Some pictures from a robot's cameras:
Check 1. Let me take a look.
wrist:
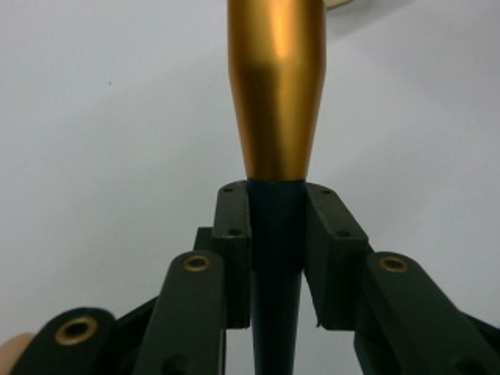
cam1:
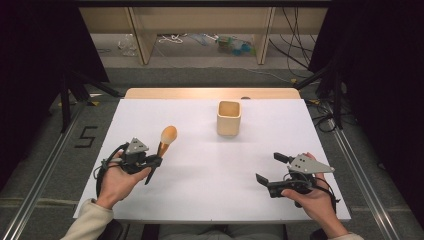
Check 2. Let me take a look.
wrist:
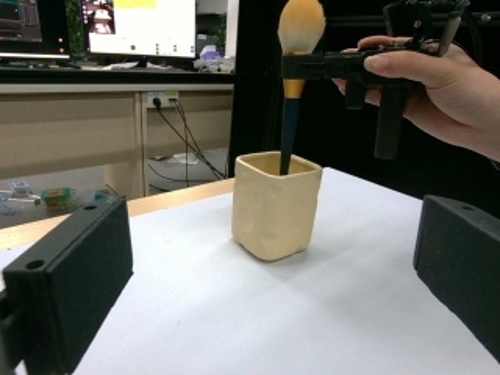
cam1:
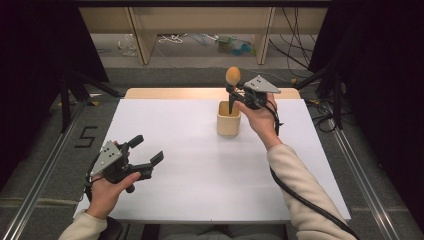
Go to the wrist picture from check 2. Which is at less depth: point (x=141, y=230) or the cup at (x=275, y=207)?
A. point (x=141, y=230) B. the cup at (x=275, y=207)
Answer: B.
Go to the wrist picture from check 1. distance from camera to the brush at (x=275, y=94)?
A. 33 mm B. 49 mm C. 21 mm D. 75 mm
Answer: D.
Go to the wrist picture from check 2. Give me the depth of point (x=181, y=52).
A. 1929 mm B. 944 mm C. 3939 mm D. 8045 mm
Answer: A.
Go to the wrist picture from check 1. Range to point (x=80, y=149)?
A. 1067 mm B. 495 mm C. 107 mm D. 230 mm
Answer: D.
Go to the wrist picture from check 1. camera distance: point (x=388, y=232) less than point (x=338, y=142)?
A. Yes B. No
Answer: A.
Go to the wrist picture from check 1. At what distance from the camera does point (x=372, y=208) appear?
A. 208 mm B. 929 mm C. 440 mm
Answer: A.
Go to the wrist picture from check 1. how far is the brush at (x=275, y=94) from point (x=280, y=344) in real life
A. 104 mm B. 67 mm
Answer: B.
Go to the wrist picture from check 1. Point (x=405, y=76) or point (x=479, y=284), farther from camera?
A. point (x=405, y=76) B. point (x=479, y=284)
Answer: A.
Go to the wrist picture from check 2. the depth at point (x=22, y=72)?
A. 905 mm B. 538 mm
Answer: A.
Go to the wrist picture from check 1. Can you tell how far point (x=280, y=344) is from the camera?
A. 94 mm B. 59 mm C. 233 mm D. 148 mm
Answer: A.
